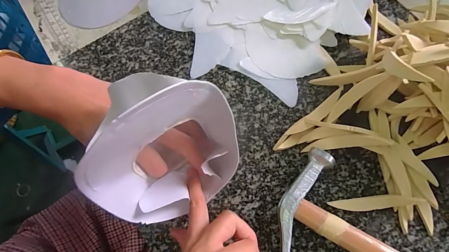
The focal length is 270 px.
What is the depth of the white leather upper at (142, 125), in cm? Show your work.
Edge pixels: (78, 162), (238, 162)
Real size ≈ 13.1 cm
Size in pixels = 238 − 78 = 160 px
Distance from the camera = focal length × real size ÷ size in pixels = 270 × 13.1 ÷ 160 = 22.1 cm
